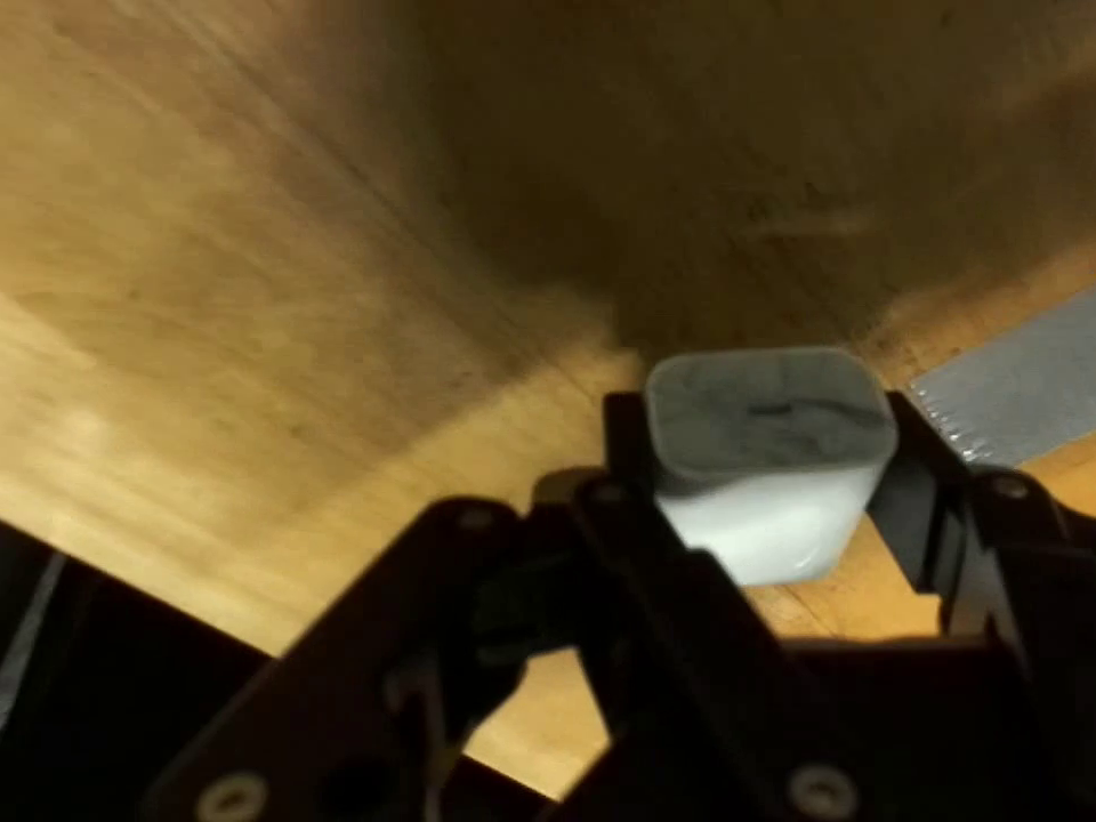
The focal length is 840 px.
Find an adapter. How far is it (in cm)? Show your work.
Location: (760, 502)
Edges: (654, 475), (892, 456)
Span in pixels = sqrt((892 - 654)^2 + (475 - 456)^2) = 239 px
Physical span: about 4.0 cm
Distance from the camera = focal length * physical span / span in pixels = 840 * 4.0 / 239 = 14.1 cm
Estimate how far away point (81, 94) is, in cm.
15.4
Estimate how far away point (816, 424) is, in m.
0.145
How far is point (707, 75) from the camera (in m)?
0.152
